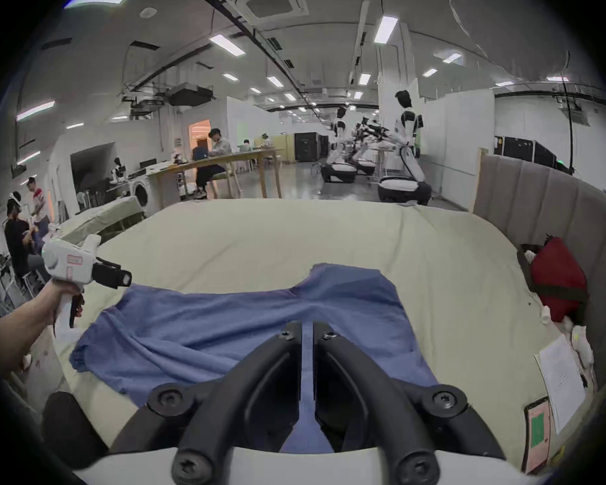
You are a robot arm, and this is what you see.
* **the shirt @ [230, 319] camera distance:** 1 ft
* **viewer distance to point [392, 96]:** 13 ft
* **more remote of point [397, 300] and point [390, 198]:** point [390, 198]
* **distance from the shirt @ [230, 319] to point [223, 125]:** 24 ft
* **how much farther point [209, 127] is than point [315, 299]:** 18 ft
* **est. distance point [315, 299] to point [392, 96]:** 20 ft
